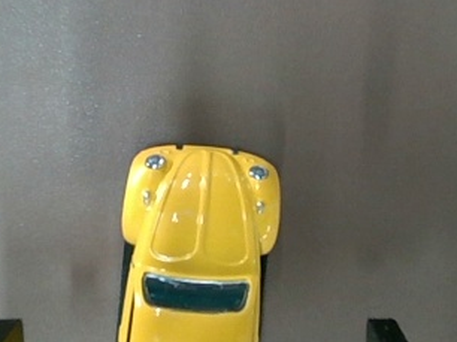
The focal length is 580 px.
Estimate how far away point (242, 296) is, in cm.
15.7
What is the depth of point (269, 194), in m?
0.167
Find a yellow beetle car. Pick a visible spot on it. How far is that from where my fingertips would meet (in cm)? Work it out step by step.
Where the fingertips would meet: at (196, 329), depth ≈ 16.4 cm
Yellow beetle car: at (193, 306), depth ≈ 15.5 cm
Forward = object depth − fingertip depth = 15.5 − 16.4 = -0.9 cm
Right of the fingertips ≈ 0.0 cm
Down from the fingertips ≈ -1.0 cm
Total distance = √(forward² + right² + down²) = √((-0.9)² + 0.0² + (-1.0)²) = 1.3 cm
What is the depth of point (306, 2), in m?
0.183
